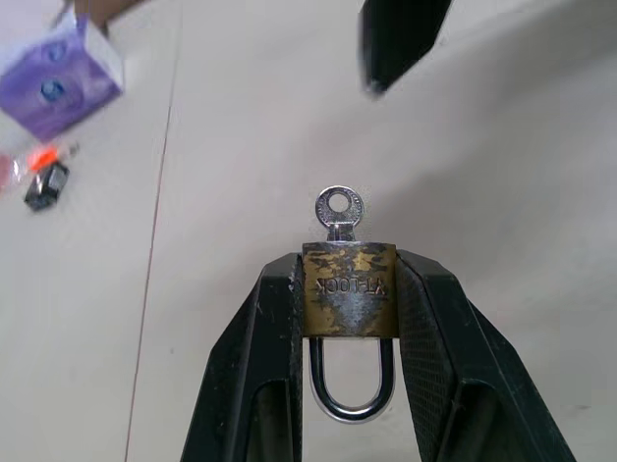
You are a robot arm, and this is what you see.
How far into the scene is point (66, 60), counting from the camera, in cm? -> Roughly 39.1 centimetres from the viewpoint.
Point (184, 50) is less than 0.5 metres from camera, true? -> Yes
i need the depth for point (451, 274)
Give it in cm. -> Its depth is about 7.7 centimetres.
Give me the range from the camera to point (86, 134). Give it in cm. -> 41.8 centimetres or so.
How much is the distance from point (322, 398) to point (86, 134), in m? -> approx 0.432 metres
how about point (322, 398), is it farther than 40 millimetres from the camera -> Yes
